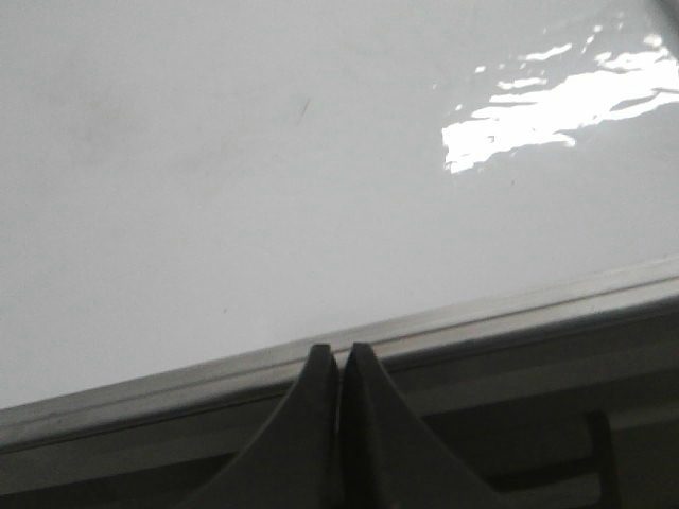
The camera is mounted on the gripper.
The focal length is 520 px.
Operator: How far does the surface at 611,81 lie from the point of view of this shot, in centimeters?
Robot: around 24.9 centimeters
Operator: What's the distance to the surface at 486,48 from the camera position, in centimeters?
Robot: around 27.0 centimeters
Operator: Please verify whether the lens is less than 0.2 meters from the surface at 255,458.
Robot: yes
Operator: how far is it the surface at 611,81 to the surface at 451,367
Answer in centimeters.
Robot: around 15.4 centimeters
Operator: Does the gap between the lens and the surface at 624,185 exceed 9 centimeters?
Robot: yes
